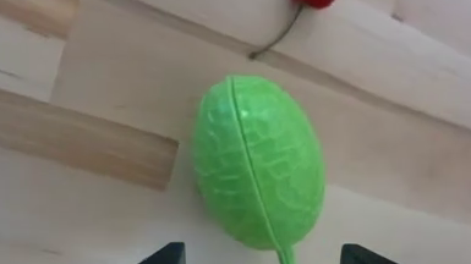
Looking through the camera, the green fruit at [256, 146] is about 0.132 meters away.
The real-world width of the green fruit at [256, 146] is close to 0.046 meters.
